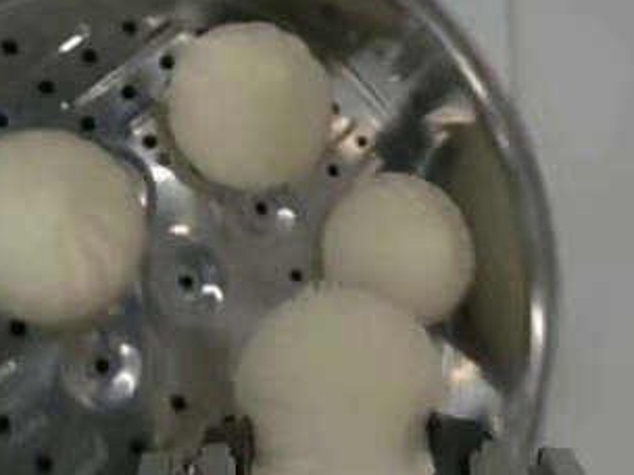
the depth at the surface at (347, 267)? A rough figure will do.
32 centimeters
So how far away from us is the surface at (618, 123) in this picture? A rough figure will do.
52 centimeters
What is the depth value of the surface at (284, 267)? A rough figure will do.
33 centimeters
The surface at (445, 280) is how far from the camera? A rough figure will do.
31 centimeters
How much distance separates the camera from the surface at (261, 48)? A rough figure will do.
30 centimeters
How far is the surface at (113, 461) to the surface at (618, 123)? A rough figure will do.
43 centimeters
